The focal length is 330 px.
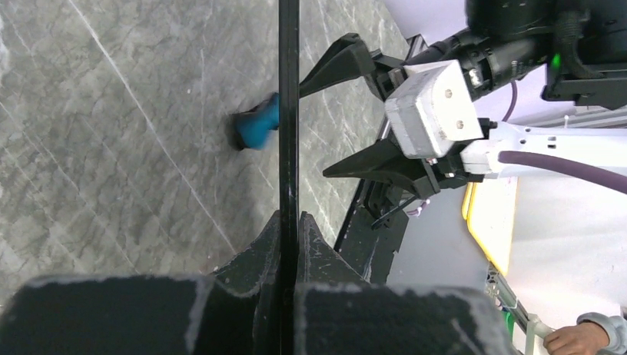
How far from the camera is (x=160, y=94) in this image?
293 millimetres

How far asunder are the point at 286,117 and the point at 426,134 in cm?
11.9

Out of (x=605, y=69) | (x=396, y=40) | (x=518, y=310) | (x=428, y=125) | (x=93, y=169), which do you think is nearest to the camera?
(x=428, y=125)

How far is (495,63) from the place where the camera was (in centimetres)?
24.6

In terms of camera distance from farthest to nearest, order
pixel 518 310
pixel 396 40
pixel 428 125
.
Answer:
pixel 518 310, pixel 396 40, pixel 428 125

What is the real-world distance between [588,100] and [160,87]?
0.34m

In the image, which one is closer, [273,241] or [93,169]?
[273,241]

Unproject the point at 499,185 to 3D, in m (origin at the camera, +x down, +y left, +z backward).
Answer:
(0.021, -0.492, -0.874)

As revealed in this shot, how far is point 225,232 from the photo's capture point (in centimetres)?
32.6

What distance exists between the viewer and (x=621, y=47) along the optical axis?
21.2 cm

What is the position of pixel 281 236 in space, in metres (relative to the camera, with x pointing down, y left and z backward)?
(0.019, 0.010, -0.105)

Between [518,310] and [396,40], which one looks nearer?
[396,40]

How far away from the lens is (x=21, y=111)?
226 millimetres

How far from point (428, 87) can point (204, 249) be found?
0.783ft

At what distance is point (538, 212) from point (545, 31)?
140.6cm

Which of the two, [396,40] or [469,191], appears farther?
[469,191]

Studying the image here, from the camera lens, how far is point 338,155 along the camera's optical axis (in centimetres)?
45.5

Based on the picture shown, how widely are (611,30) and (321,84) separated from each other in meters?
0.20

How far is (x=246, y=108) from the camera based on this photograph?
1.166 ft

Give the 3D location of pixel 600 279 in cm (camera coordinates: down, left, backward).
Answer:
(49.5, -139.6, -160.2)

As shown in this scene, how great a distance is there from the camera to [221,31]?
343 millimetres

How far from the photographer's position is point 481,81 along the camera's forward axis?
250mm

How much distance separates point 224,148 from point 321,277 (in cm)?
27.7
